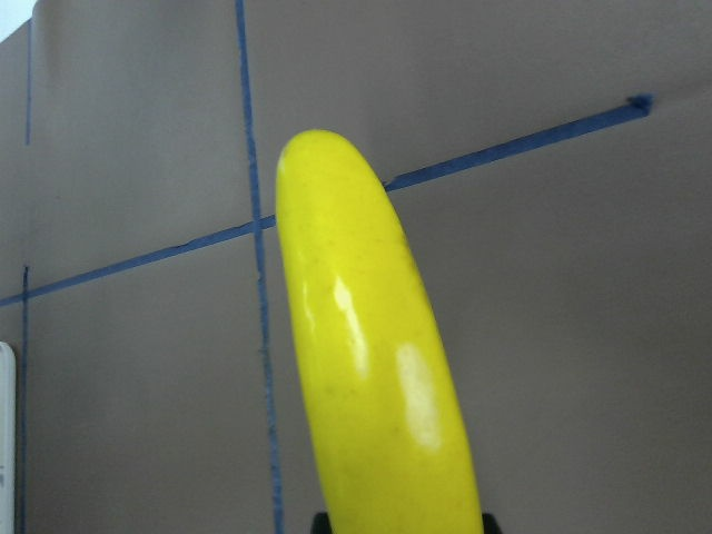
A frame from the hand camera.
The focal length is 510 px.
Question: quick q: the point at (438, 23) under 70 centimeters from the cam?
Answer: yes

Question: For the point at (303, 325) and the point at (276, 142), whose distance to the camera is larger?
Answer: the point at (276, 142)

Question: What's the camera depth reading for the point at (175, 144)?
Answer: 52.8 centimeters

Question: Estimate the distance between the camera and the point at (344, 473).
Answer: 11.9 centimeters

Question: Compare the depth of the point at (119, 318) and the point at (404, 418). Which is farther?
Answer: the point at (119, 318)

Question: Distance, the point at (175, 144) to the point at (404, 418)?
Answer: 48.3 centimeters

